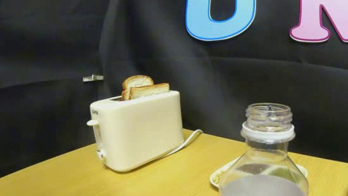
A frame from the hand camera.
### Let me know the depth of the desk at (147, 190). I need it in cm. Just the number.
34.0

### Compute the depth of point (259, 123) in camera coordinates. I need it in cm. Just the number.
9.7

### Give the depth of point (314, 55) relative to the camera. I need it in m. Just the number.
0.443

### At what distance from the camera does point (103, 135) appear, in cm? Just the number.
42.3

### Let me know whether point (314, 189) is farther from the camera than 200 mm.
yes

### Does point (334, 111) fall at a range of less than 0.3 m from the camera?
no

